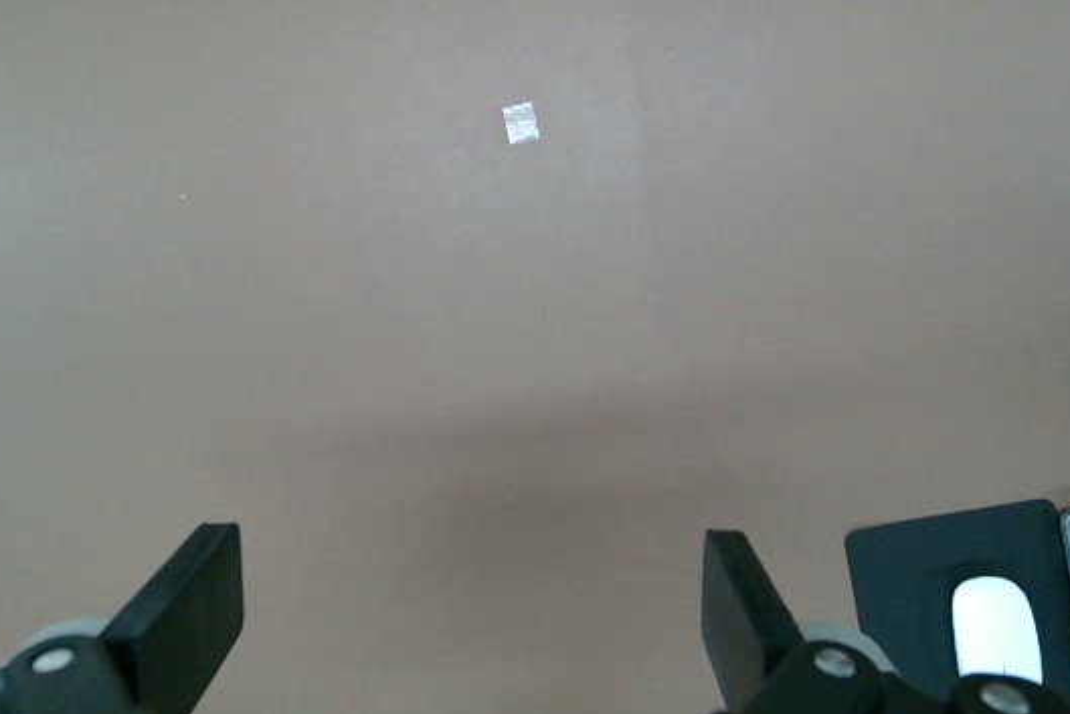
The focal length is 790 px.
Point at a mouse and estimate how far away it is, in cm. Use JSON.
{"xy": [996, 636], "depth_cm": 58.5}
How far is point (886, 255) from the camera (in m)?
0.601
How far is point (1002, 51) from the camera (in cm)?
59.2
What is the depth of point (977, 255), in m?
0.596
